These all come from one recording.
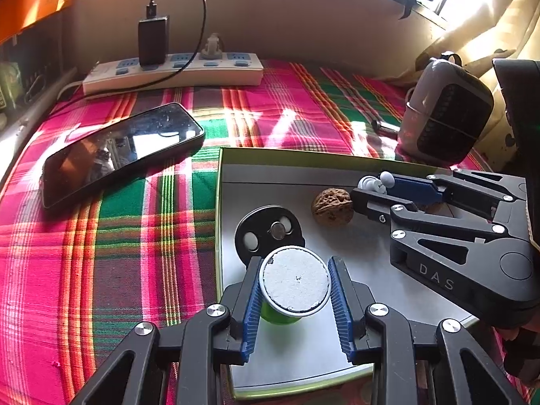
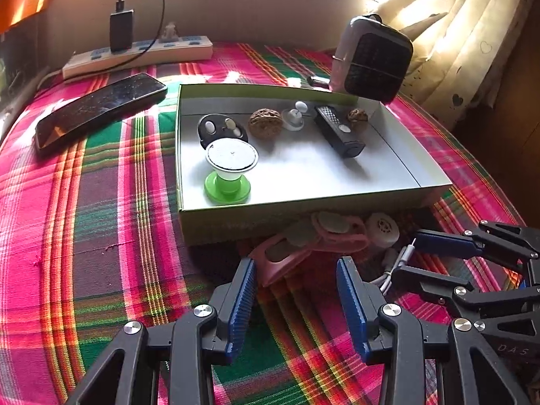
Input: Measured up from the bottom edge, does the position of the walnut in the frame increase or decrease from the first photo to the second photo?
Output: Increase
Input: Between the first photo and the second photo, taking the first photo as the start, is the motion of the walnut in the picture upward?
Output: Yes
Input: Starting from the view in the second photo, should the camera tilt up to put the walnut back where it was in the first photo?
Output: Yes
